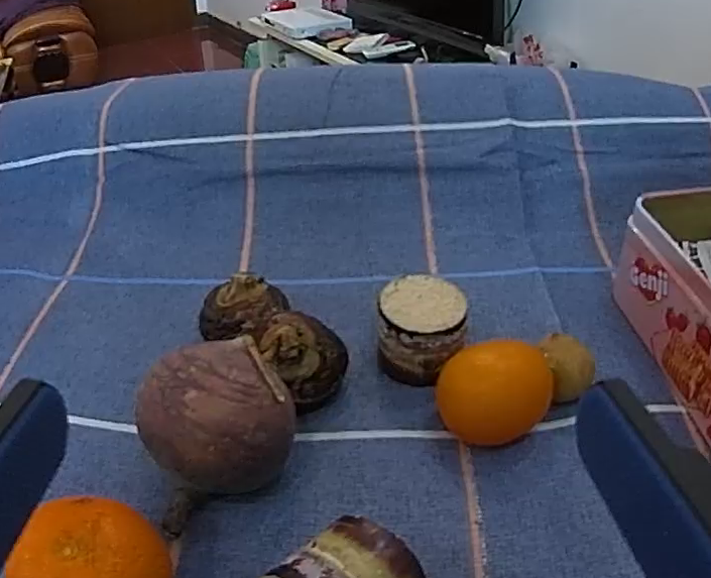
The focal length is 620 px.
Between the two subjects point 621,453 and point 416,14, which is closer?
point 621,453

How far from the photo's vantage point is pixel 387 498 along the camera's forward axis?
0.622 ft

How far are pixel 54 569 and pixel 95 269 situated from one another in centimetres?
18.8

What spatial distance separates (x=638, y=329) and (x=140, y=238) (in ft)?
0.806

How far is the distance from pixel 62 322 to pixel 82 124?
0.140 m

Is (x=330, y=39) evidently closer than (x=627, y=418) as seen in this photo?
No

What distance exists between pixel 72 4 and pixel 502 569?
3.635m

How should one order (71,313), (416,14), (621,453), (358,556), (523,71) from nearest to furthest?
(621,453)
(358,556)
(71,313)
(523,71)
(416,14)

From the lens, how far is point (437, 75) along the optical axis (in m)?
0.336

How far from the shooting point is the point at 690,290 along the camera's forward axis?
0.206 metres

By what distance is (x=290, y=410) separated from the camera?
0.183 m

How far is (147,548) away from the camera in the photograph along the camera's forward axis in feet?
0.483

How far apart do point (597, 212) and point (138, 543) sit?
0.879 ft

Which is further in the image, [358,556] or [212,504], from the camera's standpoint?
[212,504]

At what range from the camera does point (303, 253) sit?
0.299 metres

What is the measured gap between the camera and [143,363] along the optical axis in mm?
240

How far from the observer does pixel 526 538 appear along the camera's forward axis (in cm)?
17.4

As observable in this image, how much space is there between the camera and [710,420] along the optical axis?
195mm

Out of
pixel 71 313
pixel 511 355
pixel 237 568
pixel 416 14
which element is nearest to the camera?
pixel 237 568

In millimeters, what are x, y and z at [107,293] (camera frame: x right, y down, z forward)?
(-117, 4, 277)

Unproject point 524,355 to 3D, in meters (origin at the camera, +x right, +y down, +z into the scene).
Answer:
(0.056, 0.023, 0.199)

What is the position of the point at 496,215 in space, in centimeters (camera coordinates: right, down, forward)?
(7.2, -3.6, 30.8)

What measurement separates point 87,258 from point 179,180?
6.6 cm
